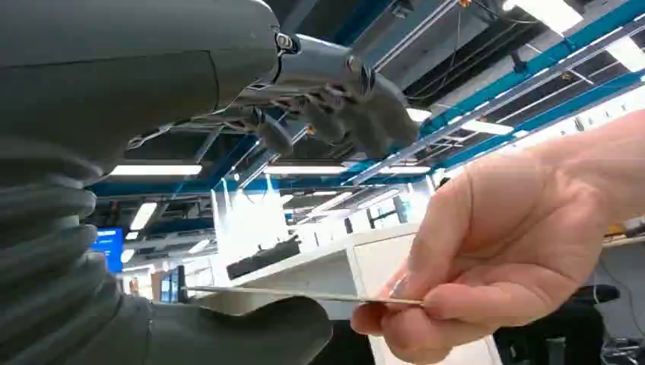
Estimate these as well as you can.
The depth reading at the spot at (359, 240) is 41.9 cm.
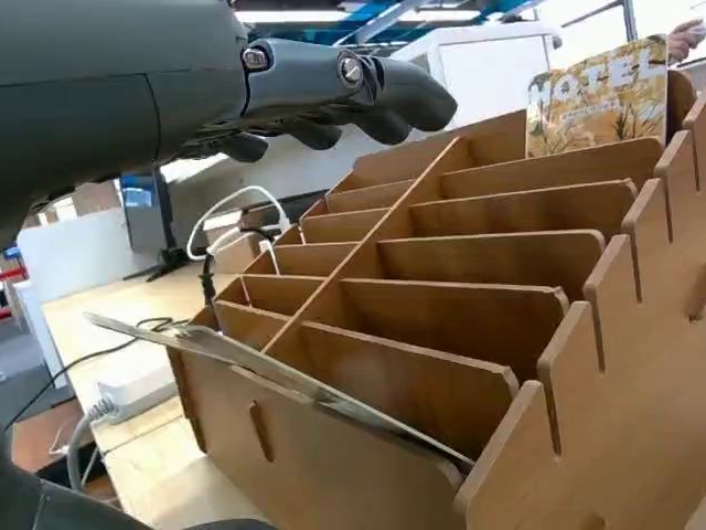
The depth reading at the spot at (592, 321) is 10.8 cm.
